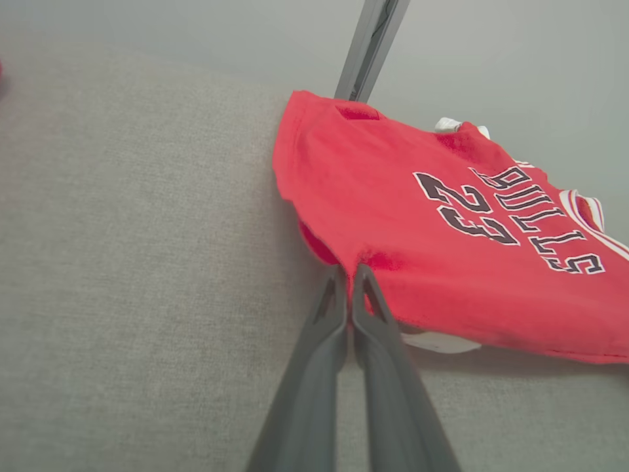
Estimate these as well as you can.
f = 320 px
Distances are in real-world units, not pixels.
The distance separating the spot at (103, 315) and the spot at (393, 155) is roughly 25.2 cm.
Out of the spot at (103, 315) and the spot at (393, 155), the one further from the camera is the spot at (393, 155).
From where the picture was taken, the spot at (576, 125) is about 66.1 cm away.
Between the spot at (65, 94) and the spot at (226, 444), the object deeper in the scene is the spot at (65, 94).
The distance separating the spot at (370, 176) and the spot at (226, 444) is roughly 20.7 cm.
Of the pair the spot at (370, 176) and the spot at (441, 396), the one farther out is the spot at (370, 176).
